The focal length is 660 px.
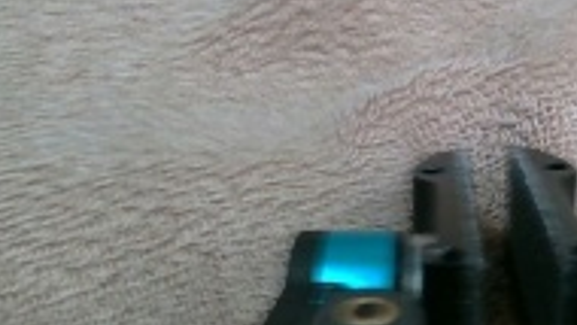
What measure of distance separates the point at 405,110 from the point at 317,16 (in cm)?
3.0

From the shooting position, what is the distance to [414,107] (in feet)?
0.423

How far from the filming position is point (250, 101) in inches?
5.57

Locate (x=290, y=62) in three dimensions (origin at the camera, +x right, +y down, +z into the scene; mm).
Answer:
(1, -21, 143)

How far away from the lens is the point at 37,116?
15.2cm

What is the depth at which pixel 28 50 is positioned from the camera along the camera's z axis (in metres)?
0.162

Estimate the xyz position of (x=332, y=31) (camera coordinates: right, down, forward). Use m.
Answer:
(0.010, -0.028, 0.142)

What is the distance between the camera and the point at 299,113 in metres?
0.138

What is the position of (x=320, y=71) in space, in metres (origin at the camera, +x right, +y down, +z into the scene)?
(0.007, -0.019, 0.140)

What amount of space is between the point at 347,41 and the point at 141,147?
0.047 meters

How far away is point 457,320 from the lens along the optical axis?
0.079 meters

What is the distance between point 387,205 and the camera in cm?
10.8

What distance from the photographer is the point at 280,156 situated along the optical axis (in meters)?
0.135

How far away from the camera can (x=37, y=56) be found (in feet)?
0.525
